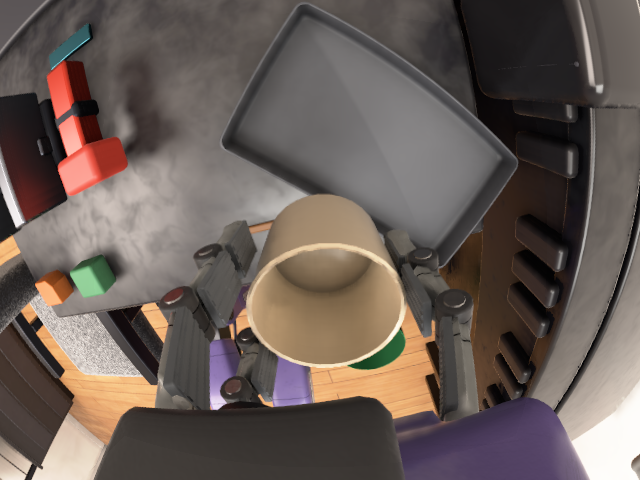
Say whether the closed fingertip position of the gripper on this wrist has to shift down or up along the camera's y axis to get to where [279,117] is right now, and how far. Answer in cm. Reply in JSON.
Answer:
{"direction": "up", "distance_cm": 14.3}

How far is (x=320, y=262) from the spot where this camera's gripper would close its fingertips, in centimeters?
4.5

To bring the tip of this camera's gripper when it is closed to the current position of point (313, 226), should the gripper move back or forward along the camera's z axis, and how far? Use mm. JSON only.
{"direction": "back", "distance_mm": 20}

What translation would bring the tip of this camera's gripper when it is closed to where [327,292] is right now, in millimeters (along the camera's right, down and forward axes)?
(2, 18, 55)

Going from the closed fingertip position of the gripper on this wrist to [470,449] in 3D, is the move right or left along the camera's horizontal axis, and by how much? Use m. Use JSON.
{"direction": "right", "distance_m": 0.018}

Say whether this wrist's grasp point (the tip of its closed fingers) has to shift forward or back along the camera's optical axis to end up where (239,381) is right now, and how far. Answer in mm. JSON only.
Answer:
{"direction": "back", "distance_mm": 33}

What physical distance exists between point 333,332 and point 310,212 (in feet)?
0.243

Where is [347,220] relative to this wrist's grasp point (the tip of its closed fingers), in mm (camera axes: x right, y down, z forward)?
(10, -30, -11)

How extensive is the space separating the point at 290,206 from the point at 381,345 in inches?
3.79

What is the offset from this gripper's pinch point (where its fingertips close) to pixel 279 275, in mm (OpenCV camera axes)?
(-31, 4, 45)

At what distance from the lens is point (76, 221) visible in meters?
0.327

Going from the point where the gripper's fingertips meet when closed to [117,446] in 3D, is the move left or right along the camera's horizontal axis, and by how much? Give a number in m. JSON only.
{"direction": "left", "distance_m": 0.025}

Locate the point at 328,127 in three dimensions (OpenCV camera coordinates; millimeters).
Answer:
(9, -113, 277)

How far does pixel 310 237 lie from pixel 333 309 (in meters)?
0.083

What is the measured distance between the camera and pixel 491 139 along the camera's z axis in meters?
0.263

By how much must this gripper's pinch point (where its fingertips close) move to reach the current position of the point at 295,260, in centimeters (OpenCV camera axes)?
(-2.0, -0.7, 4.4)

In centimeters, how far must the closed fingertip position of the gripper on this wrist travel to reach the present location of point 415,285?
5.4

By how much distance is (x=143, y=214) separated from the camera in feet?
1.074

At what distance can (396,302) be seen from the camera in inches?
5.49

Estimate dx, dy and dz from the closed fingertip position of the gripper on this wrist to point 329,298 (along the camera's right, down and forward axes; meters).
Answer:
(0.003, 0.021, 0.048)
